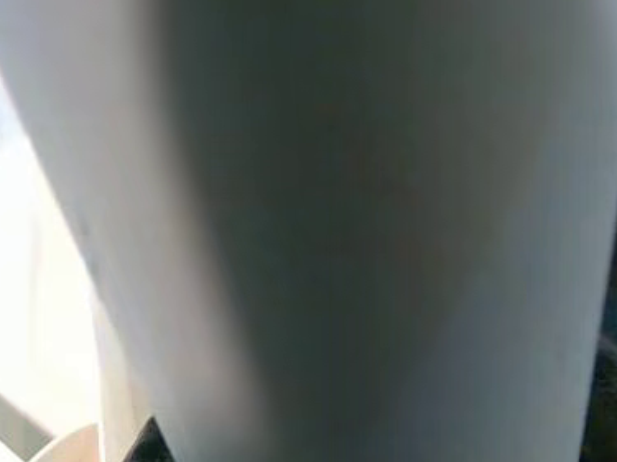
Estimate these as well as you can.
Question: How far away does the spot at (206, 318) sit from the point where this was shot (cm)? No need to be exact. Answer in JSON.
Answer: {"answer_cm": 5}

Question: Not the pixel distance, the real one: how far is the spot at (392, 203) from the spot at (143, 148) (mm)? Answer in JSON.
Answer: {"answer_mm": 17}

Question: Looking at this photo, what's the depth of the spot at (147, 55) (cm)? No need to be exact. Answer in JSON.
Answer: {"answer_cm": 4}

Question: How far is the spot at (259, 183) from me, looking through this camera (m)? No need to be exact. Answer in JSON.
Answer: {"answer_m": 0.04}

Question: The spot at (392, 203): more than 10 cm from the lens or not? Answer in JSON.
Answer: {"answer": false}

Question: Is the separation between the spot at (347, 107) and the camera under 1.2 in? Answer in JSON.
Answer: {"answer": false}

